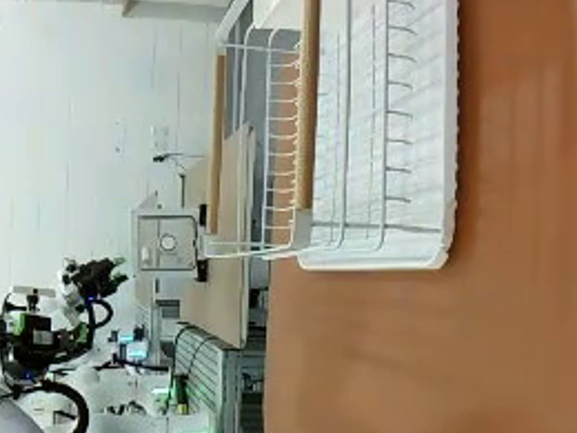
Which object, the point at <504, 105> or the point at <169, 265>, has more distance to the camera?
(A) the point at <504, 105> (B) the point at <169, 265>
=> B
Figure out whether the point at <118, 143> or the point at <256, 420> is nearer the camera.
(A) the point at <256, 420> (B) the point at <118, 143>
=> A
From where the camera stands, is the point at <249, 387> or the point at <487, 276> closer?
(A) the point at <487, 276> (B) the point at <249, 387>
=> A
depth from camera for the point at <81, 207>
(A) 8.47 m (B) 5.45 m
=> B
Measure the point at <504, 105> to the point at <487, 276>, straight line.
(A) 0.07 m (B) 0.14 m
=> B
